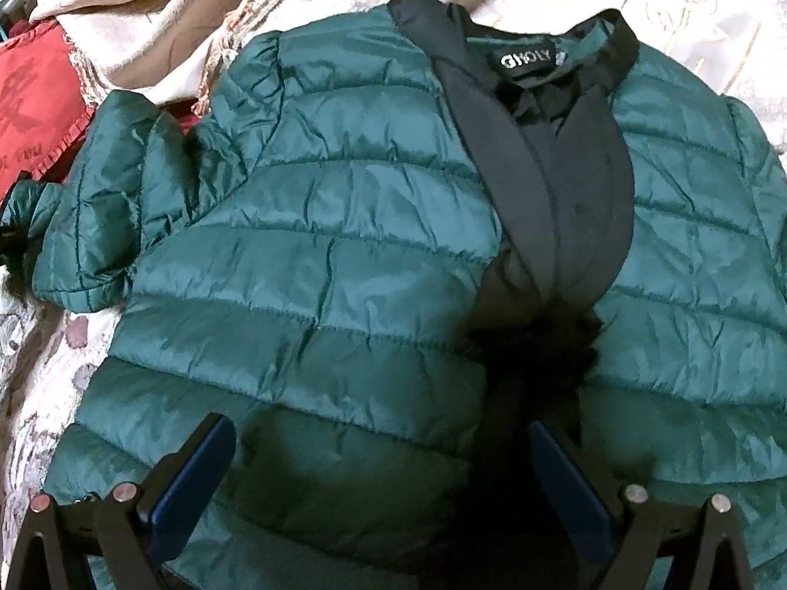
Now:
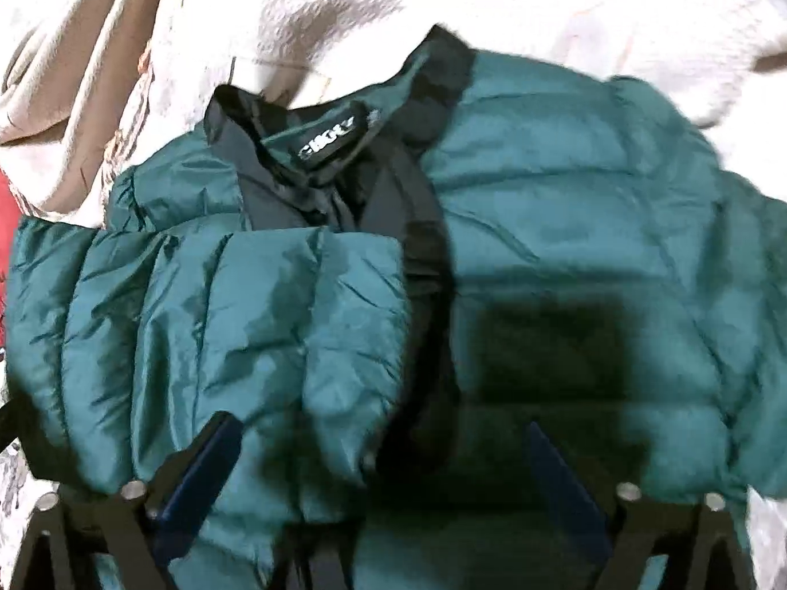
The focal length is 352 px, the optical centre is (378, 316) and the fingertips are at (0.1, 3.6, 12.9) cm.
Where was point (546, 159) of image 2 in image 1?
[690, 134]
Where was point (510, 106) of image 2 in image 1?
[666, 88]
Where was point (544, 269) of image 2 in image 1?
[692, 209]
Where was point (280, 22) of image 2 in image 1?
out of view
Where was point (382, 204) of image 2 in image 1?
[582, 123]
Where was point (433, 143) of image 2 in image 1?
[612, 93]
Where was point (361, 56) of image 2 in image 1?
[533, 9]
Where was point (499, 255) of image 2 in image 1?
[664, 191]
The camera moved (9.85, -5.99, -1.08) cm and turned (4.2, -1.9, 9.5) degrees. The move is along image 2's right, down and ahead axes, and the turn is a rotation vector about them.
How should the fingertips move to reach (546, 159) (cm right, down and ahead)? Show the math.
Same point in image 1: (690, 134)
Lens distortion: too large to triangulate
Depth by eye ≈ 14.2 cm
Right of the camera ≈ 8.0 cm
Down from the camera ≈ -7.5 cm
Offset = (right, down, depth) - fingertips = (8.0, -7.5, 14.2) - (0.1, 3.6, 12.9) = (7.9, -11.1, 1.3) cm
Between the fingers? no
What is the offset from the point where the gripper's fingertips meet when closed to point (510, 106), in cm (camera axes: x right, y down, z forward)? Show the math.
Same point in image 1: (666, 88)
Lens distortion: too large to triangulate
Depth by eye ≈ 14.9 cm
Right of the camera ≈ 6.8 cm
Down from the camera ≈ -10.9 cm
Offset = (right, down, depth) - fingertips = (6.8, -10.9, 14.9) - (0.1, 3.6, 12.9) = (6.7, -14.5, 2.0) cm
Between the fingers? no
